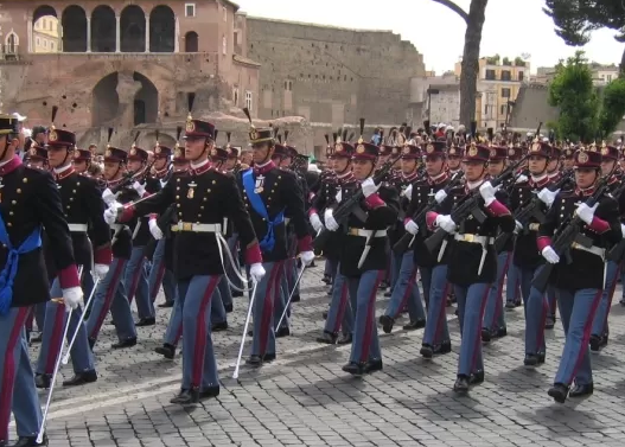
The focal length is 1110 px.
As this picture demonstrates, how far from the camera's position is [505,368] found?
9585mm

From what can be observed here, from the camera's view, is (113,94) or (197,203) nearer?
(197,203)

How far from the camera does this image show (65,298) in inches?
267

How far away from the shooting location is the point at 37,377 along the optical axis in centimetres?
843

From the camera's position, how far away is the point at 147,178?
12810 mm

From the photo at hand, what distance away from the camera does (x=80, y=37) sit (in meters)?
66.9

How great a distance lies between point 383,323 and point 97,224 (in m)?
3.41

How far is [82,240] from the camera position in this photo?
9.63 m

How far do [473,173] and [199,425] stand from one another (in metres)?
3.27

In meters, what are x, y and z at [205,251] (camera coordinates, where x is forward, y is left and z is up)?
(8.02, 0.77, -0.20)

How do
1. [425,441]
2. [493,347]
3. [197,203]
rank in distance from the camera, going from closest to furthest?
1. [425,441]
2. [197,203]
3. [493,347]

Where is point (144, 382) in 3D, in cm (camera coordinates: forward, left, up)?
(870, 131, -124)

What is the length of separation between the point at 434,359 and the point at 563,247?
1.83 meters

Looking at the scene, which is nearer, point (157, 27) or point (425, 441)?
point (425, 441)

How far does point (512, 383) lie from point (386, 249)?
5.16ft

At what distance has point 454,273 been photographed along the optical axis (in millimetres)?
8856

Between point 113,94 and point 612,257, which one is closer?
point 612,257

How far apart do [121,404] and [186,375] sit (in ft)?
1.65

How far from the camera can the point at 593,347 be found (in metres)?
10.4

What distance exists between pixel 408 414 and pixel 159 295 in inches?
276

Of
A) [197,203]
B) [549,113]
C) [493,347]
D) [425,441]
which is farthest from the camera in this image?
[549,113]

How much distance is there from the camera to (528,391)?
28.2 ft

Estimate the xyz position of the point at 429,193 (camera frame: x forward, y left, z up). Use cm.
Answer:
(1172, -124, 31)
